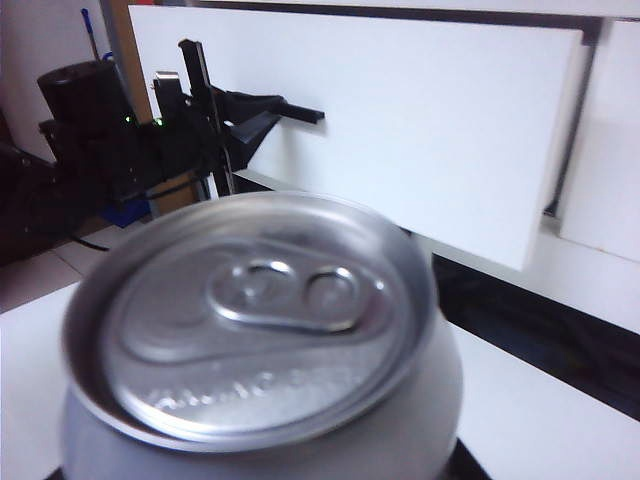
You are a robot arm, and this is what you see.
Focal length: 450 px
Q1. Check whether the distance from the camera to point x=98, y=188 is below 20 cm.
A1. No

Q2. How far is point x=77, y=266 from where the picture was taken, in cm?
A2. 201.7

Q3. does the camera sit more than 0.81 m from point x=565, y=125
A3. No

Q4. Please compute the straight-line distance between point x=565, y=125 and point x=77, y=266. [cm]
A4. 209.2

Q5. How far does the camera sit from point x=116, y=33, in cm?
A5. 169.8

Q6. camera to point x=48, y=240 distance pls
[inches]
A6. 13.9

